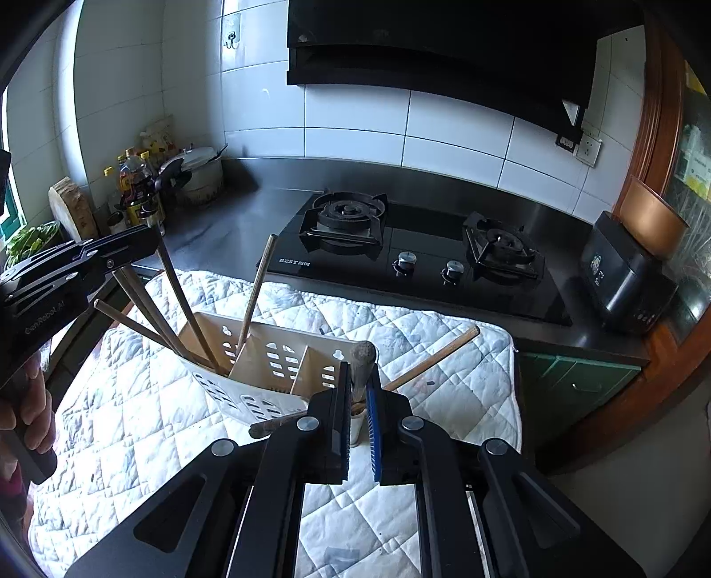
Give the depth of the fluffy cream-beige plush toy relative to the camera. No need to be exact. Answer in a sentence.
There isn't a fluffy cream-beige plush toy in this view.
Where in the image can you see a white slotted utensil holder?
(276, 351)
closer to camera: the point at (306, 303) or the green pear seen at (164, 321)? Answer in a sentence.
There isn't a green pear in this view.
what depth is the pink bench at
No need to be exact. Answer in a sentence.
I can't tell, because I don't see any pink bench.
